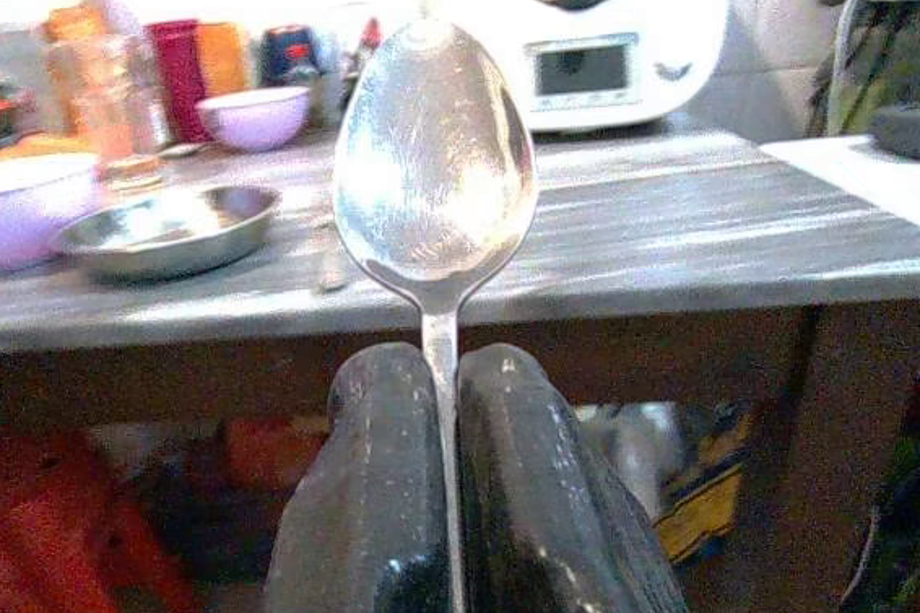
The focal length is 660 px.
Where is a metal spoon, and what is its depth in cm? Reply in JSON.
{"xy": [434, 153], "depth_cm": 12.3}
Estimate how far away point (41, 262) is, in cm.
49.4
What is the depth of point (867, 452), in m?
0.40
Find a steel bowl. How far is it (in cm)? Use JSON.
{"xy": [119, 233], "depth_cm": 49.8}
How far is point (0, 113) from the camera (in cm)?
86.6
